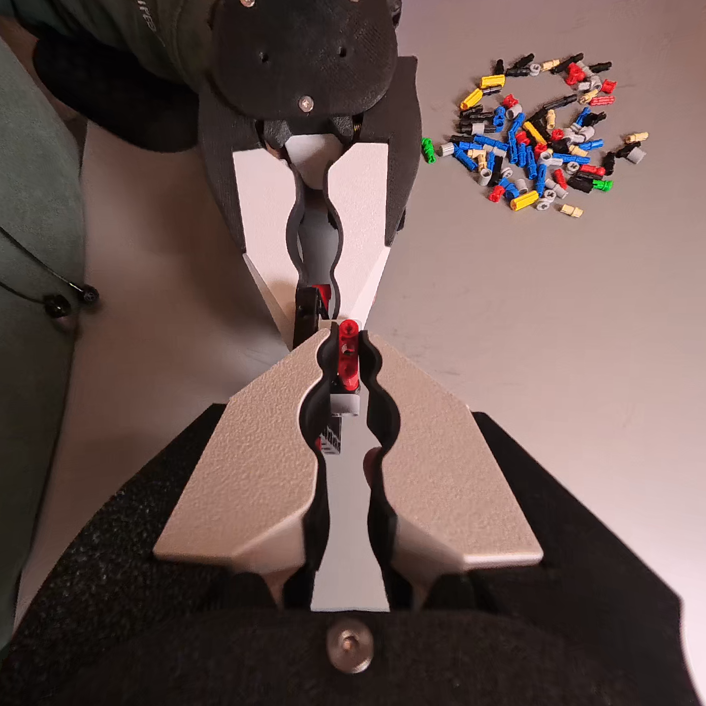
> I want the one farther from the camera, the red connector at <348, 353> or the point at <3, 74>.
the point at <3, 74>
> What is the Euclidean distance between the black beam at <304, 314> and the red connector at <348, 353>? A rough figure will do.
~3 centimeters
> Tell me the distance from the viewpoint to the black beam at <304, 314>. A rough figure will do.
~16 centimeters
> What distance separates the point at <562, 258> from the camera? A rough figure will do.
~25 centimeters
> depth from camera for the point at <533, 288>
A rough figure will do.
~25 centimeters
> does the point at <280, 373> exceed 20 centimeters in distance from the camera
no
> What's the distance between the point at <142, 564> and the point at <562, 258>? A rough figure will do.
~27 centimeters
